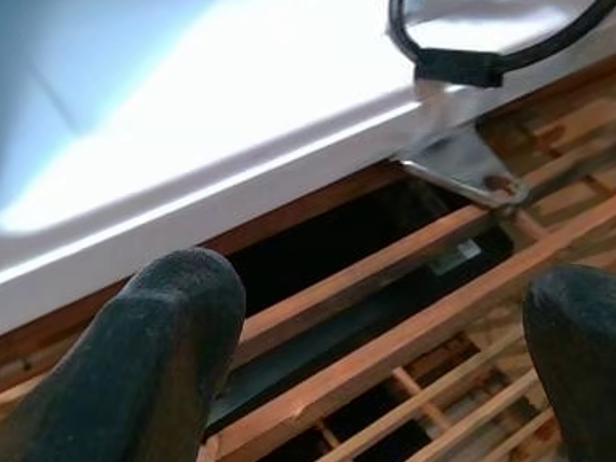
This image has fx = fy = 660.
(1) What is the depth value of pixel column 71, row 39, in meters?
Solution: Roughly 0.238m.
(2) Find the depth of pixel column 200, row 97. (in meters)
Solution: 0.220m, roughly.
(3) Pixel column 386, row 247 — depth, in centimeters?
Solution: I'd estimate 24.6cm.
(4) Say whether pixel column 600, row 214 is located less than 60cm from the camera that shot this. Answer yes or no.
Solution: Yes
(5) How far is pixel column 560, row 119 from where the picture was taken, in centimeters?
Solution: About 30.2cm from the camera.
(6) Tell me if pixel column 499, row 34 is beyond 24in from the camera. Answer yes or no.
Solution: No
